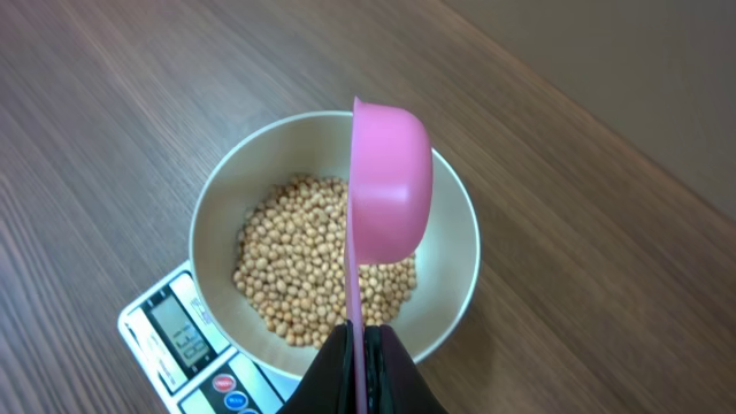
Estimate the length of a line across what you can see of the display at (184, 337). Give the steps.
Physical size ≈ 4.9 cm
Edges: (161, 302), (198, 358)
Size in the image = sqrt((198 - 161)^2 + (358 - 302)^2) = 67 px
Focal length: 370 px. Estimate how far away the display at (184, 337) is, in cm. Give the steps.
Depth = focal length * physical size / size in the image = 370 * 4.9 / 67 = 27.1 cm
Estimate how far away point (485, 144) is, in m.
0.38
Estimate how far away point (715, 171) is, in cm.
35.7
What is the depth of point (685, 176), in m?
0.38
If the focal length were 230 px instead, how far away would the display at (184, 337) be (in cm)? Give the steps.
Depth = focal length * physical size / size in the image = 230 * 4.9 / 67 = 16.8 cm
